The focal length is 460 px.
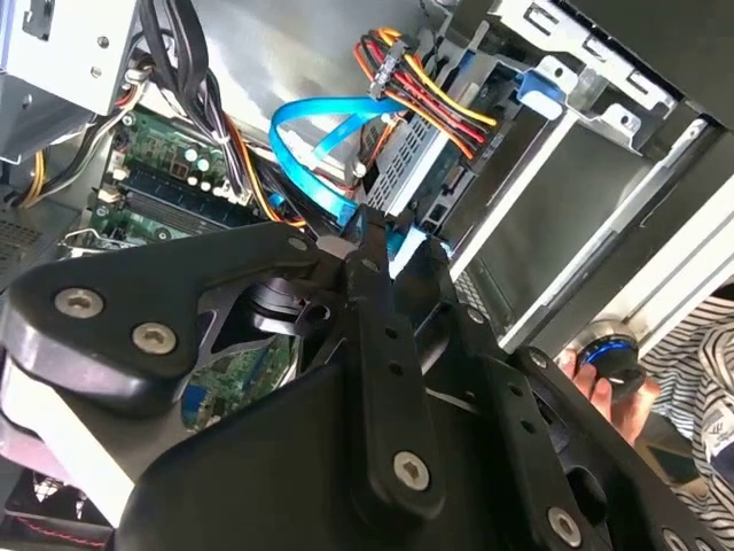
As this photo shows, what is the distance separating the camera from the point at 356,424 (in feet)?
0.230

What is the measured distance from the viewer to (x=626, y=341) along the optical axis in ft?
1.447

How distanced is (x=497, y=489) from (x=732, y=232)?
1.524ft

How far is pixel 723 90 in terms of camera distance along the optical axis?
15.9cm

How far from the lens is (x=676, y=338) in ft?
2.357

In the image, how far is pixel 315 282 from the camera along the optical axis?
108 mm

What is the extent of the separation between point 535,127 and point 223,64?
8.40 inches

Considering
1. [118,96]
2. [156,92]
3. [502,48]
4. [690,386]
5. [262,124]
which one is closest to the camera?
[502,48]

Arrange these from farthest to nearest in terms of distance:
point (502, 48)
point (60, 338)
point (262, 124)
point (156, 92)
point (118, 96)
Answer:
point (262, 124) > point (156, 92) > point (118, 96) > point (502, 48) > point (60, 338)

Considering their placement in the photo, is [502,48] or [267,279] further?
[502,48]

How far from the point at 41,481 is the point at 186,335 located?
32.8cm

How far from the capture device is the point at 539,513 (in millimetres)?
65

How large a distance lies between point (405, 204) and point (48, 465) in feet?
0.522

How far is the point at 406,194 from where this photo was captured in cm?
19.9

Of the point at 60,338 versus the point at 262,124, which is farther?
the point at 262,124

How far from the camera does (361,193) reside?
0.867ft

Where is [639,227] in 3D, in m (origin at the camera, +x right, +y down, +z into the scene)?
(0.114, -0.019, 0.187)

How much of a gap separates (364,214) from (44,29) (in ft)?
0.377

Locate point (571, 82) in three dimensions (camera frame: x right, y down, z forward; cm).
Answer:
(7.7, -7.1, 16.7)

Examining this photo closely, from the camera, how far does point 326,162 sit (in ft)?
1.075

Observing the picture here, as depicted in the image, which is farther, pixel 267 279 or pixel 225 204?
pixel 225 204

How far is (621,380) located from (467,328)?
38.8 cm

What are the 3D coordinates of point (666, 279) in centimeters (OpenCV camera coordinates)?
(29.0, 0.6, 43.3)
